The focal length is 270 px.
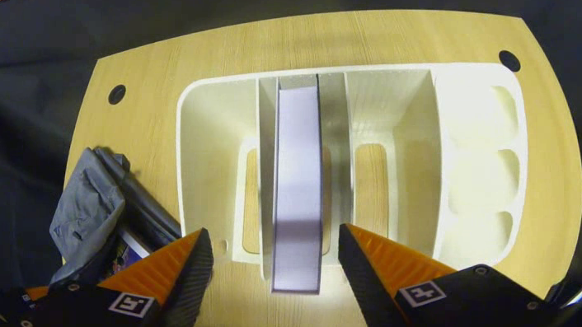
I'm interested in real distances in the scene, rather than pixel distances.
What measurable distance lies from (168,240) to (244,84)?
0.982 ft

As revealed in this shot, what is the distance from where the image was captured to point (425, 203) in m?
0.245

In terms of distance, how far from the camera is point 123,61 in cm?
51.4

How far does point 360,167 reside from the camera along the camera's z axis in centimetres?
35.5

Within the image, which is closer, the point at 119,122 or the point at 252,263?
the point at 252,263

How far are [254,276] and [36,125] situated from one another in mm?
905

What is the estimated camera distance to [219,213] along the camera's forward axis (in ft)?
1.140

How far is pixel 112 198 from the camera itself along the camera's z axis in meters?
0.366

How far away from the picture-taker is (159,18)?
40.0 centimetres

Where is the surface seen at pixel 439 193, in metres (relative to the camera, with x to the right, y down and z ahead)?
(0.129, 0.033, 0.204)

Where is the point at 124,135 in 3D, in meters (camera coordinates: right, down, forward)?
(-0.335, -0.054, 0.457)

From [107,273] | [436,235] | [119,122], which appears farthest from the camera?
[119,122]

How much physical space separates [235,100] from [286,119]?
0.121 meters

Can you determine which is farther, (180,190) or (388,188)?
(388,188)

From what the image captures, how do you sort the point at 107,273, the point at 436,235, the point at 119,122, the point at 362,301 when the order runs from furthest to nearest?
the point at 119,122, the point at 107,273, the point at 436,235, the point at 362,301

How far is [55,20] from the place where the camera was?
0.303 m

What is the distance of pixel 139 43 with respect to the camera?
0.483 meters

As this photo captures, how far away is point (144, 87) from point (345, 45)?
41.5 cm

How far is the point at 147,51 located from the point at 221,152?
39.7 centimetres

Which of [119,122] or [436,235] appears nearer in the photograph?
[436,235]

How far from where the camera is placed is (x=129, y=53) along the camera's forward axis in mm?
514

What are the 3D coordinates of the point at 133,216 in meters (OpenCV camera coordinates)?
(-0.254, 0.109, 0.378)

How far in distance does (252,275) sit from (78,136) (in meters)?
0.535
